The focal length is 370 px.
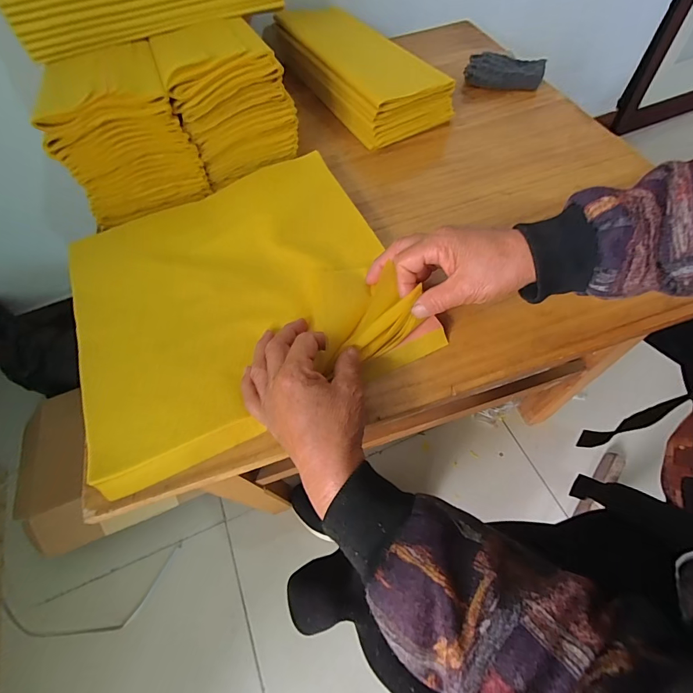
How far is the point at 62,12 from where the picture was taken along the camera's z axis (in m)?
0.419

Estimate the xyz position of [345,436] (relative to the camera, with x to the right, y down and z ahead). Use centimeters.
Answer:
(-0.1, 6.2, 25.0)

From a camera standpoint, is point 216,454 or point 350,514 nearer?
point 350,514

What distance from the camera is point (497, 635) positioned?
190 millimetres

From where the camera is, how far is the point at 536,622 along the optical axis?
0.664ft

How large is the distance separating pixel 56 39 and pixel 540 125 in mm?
614

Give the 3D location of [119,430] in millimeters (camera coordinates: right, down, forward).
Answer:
(-187, 69, 301)

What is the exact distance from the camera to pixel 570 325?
344mm

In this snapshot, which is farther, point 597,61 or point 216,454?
point 597,61

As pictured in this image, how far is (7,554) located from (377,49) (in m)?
1.076

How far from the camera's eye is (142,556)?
28.05 inches

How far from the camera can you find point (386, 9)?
0.860 metres

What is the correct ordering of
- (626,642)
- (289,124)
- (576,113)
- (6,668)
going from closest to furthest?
(626,642), (289,124), (576,113), (6,668)

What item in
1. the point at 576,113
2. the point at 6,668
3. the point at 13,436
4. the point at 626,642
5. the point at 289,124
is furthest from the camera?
the point at 13,436

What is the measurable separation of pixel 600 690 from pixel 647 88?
152.9cm

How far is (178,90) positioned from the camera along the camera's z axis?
375mm

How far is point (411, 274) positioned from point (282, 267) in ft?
0.457

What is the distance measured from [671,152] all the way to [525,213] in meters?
1.260

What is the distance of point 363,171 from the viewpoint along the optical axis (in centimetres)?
48.2

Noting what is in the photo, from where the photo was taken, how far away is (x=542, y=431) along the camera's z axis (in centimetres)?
73.4

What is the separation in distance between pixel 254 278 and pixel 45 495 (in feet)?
2.223

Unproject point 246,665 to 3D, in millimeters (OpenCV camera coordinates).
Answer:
(-197, 630, 723)

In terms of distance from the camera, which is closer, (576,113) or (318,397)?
(318,397)
